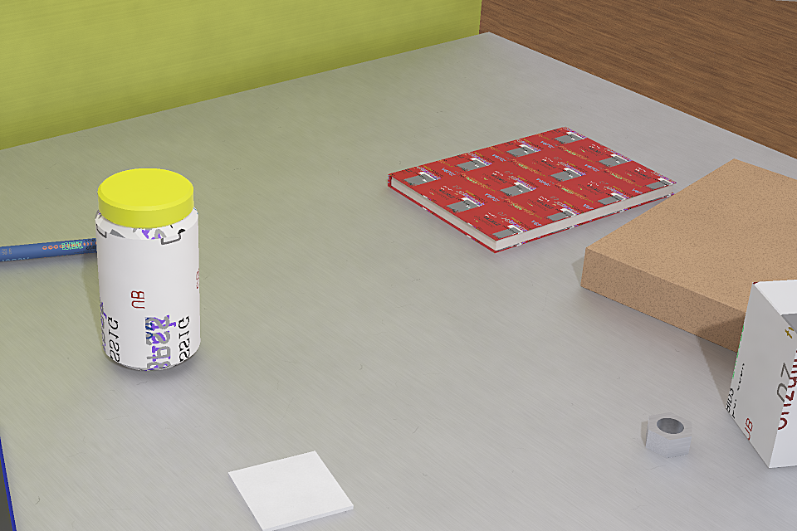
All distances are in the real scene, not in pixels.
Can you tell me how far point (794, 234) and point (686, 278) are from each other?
0.122 meters

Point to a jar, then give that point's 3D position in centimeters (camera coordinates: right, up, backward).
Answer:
(148, 268), at (-15.1, -0.2, -81.3)

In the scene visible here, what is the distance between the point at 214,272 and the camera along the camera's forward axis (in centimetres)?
97.1

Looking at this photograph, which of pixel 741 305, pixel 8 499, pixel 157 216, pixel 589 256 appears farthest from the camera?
pixel 589 256

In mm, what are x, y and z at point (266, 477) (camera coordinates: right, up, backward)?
(-75, -120, -763)

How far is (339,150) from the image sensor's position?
1171mm

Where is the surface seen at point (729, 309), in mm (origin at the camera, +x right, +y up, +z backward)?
(223, -29, -905)

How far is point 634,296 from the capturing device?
95.3 centimetres

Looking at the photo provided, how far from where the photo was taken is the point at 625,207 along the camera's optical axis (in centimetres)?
109.8

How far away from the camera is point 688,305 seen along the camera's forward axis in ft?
3.036

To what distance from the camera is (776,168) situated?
1190 millimetres

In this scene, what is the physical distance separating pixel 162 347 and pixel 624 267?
0.330 metres

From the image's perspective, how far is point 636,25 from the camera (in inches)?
150.69

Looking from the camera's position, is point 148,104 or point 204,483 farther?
point 148,104

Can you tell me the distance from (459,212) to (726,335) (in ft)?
0.786

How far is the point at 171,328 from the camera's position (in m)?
0.839

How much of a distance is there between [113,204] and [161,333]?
0.294ft

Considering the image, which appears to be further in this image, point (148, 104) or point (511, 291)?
point (148, 104)
